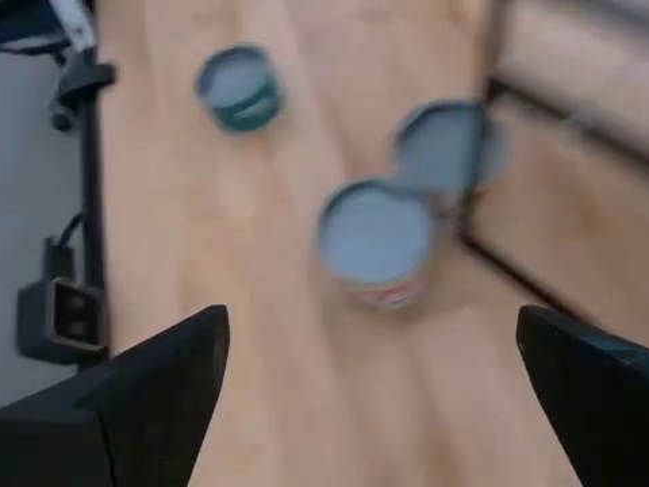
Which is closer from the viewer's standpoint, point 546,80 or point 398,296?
point 546,80

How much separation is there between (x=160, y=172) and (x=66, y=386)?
32.3 centimetres

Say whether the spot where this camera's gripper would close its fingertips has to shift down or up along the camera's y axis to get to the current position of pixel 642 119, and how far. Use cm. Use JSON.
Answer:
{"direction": "up", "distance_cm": 5.7}

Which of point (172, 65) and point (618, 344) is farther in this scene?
point (172, 65)

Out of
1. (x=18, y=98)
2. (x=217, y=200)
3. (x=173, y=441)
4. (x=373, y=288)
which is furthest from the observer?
(x=18, y=98)

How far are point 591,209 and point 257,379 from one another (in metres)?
0.23

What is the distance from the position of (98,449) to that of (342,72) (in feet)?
1.16

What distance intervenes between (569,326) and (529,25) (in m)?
0.33

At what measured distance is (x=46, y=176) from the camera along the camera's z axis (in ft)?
5.17

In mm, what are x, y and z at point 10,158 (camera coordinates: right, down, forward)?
(-1175, -316, 1664)

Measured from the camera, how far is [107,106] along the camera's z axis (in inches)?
16.29

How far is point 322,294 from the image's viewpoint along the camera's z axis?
0.29 metres

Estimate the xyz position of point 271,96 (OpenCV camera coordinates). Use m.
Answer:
(-0.042, -0.115, 0.346)

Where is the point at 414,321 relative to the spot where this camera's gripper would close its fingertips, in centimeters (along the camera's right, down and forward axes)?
(4.1, 2.8, 15.7)

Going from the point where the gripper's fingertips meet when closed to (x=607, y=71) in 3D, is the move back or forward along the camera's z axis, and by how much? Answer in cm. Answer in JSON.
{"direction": "forward", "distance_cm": 3.3}

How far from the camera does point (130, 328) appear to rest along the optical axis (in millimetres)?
309

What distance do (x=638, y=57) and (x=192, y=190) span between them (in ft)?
0.96

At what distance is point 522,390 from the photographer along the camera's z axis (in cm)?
23.6

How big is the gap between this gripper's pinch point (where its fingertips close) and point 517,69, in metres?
0.10

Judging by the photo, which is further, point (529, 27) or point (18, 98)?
point (18, 98)

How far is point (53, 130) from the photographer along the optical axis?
5.487 feet

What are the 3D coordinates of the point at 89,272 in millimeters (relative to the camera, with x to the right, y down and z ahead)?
(-177, 22, 336)

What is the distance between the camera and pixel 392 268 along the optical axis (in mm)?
230

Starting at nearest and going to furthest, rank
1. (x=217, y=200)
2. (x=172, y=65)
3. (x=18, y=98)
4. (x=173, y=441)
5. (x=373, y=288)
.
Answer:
(x=173, y=441) < (x=373, y=288) < (x=217, y=200) < (x=172, y=65) < (x=18, y=98)

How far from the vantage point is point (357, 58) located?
367 millimetres

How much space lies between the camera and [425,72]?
34.4 cm

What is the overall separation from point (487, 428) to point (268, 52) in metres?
0.34
